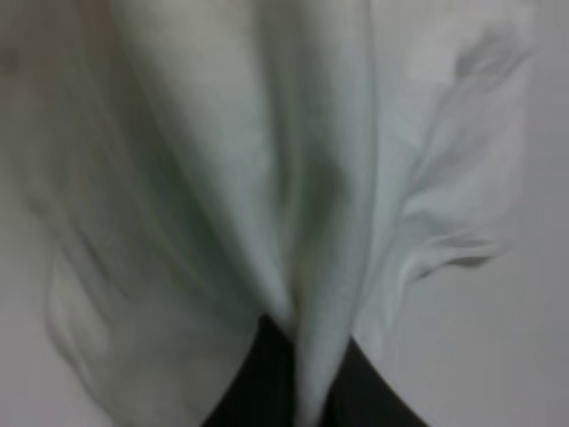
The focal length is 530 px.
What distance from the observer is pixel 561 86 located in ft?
1.217

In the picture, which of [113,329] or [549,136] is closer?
[113,329]

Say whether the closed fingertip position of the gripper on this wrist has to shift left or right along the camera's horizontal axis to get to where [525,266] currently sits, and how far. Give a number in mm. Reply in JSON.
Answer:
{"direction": "right", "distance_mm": 167}

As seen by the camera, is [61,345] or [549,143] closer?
[61,345]

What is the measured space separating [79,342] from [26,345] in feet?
0.080

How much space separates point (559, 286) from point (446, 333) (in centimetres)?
10.3

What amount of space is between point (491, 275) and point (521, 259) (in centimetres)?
2.7

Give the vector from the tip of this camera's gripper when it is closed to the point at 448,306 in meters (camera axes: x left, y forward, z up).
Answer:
(-0.106, 0.240, -0.029)

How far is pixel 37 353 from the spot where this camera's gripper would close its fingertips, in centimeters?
19.4

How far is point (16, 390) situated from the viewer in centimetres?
26.1

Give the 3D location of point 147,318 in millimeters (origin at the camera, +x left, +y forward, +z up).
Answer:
(70, 279, -53)

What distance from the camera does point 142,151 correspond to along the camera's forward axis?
0.264m

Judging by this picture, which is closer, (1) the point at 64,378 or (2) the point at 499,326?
(1) the point at 64,378

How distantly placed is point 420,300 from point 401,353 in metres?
0.037

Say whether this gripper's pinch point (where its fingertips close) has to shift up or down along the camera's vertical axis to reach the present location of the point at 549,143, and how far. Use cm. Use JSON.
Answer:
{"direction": "up", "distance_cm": 8.1}

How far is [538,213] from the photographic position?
14.89 inches

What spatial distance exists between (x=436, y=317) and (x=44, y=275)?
0.789ft

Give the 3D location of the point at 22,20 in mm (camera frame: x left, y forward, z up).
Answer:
(128, 266, 96)

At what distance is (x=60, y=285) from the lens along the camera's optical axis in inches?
10.65

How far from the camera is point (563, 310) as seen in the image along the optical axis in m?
0.401

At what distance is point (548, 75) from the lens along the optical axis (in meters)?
0.365

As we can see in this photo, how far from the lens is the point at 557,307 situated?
0.398 meters

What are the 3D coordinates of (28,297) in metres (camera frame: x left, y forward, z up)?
(0.124, 0.263, -0.039)

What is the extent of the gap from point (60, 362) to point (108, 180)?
3.68 inches

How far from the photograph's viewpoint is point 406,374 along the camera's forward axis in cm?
35.4
